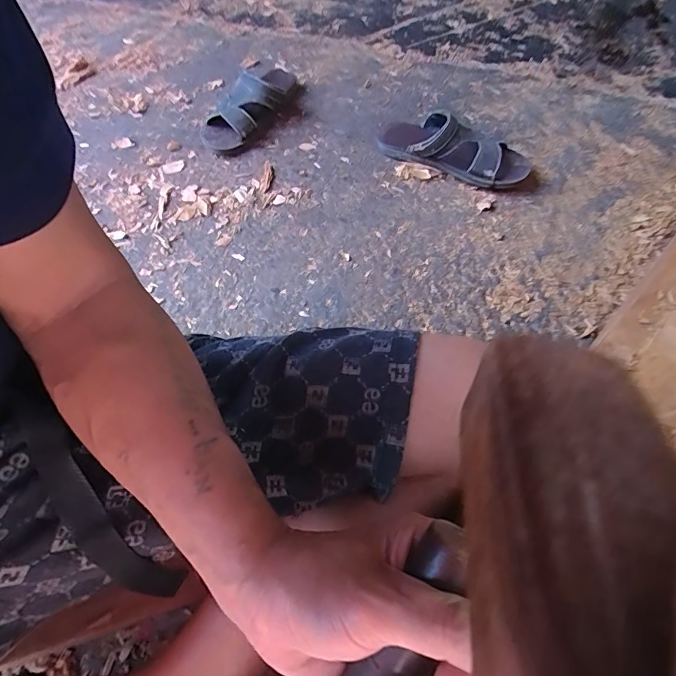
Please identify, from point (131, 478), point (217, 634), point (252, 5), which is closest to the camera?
point (131, 478)

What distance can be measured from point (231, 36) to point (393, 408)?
37.27 inches

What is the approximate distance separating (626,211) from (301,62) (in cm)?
64.8

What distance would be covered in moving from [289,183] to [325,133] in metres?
0.13

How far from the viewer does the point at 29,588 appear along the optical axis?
277mm

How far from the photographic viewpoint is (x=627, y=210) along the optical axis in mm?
605

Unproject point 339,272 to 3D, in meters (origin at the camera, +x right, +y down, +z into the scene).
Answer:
(0.003, -0.093, 0.610)

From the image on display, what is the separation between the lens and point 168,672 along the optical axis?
1.102ft

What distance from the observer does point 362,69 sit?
82.0 cm

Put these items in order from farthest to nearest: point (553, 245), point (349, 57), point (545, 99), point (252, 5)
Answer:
point (252, 5) > point (349, 57) > point (545, 99) > point (553, 245)

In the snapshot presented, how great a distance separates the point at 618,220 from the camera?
601mm

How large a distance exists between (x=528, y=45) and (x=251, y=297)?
0.73 m

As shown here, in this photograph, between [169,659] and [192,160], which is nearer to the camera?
[169,659]

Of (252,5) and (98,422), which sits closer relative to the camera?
(98,422)

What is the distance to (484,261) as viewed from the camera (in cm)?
59.7

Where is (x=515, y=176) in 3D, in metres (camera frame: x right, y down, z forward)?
(0.261, -0.237, 0.630)

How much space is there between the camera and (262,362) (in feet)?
1.10

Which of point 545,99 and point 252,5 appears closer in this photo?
point 545,99

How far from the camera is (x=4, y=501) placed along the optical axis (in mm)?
255

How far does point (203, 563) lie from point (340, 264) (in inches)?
17.95

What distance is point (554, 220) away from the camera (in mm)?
615

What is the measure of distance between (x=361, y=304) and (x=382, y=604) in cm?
43.1

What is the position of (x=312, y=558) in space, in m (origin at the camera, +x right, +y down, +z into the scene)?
(-0.012, 0.106, 0.207)
